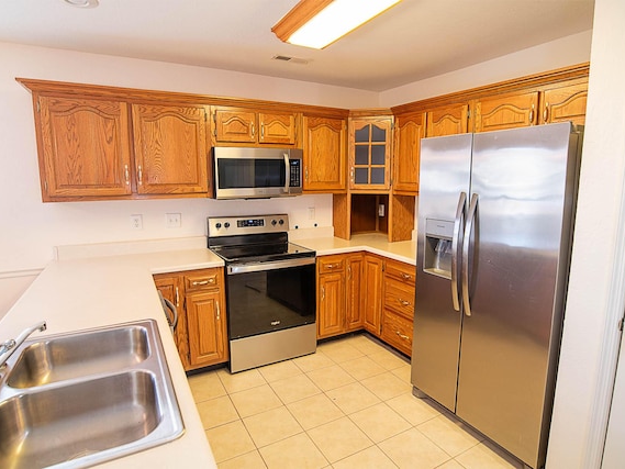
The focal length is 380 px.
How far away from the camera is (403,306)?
9.79 feet

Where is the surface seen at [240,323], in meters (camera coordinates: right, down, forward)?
(-0.55, 0.68, 2.89)

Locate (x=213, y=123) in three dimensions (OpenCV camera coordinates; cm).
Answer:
(-75, -85, 291)

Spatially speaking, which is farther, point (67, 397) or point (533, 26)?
point (533, 26)

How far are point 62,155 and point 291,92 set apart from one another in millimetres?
1916

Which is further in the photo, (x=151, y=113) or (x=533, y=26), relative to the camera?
(x=151, y=113)

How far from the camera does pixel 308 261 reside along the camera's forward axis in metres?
3.08

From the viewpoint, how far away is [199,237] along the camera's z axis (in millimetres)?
3218

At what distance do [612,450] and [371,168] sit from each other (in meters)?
2.56

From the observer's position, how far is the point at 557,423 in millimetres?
1752

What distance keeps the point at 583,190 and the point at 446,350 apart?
3.89 ft

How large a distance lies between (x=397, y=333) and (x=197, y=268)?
166 cm

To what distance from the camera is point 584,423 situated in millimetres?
1646

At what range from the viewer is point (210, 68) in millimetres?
3131

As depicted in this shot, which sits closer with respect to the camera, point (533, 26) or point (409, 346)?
point (533, 26)

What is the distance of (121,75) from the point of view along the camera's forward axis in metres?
2.85

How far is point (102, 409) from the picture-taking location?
3.96ft

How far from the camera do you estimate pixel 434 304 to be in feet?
7.63

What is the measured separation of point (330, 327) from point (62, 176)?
2.32 meters

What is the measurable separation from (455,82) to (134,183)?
8.77 feet

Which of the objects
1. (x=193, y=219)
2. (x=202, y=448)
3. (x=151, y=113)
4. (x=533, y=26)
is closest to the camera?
(x=202, y=448)

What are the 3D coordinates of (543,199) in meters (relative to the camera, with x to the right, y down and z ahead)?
(1.06, -0.16, 1.71)

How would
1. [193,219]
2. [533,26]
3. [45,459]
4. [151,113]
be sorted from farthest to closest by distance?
[193,219] → [151,113] → [533,26] → [45,459]
